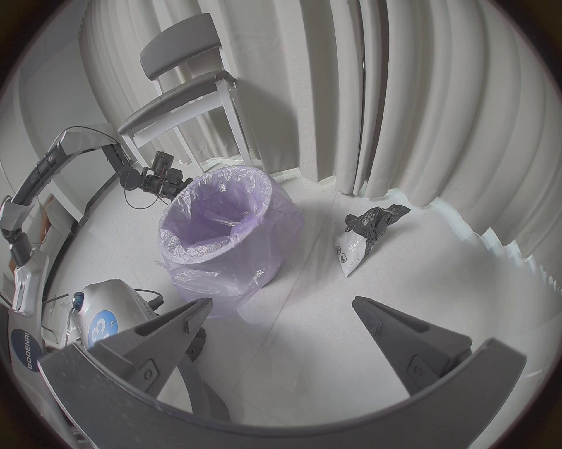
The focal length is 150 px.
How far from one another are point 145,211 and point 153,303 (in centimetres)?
74.7

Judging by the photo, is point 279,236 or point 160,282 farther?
point 160,282

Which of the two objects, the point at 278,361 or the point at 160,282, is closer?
the point at 278,361

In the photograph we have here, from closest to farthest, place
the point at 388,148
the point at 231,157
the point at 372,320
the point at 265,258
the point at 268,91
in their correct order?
the point at 372,320, the point at 265,258, the point at 388,148, the point at 268,91, the point at 231,157

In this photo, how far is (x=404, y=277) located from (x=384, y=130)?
38.1cm

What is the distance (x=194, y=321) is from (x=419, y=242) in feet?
1.842

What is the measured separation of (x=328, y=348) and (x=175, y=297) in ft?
1.523

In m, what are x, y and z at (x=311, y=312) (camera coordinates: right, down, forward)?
(0.073, 0.209, 0.325)

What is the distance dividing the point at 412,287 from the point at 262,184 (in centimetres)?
44.6

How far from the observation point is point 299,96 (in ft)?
1.202

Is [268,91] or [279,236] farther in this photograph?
[268,91]

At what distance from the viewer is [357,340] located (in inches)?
10.41

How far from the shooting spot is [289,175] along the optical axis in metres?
0.658

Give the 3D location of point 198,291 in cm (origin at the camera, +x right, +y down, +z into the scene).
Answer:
(-12.8, 10.4, 20.8)

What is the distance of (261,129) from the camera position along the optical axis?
0.498 m

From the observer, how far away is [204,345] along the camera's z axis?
0.302m

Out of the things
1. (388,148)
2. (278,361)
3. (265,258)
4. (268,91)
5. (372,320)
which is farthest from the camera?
(268,91)

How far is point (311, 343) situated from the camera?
11.12 inches

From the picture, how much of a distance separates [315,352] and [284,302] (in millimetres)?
139

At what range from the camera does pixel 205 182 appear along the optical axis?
1.042 ft

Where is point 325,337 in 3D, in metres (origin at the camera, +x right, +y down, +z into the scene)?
(0.100, 0.253, 0.284)

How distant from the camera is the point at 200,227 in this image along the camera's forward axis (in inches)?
12.59

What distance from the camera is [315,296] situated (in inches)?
13.68
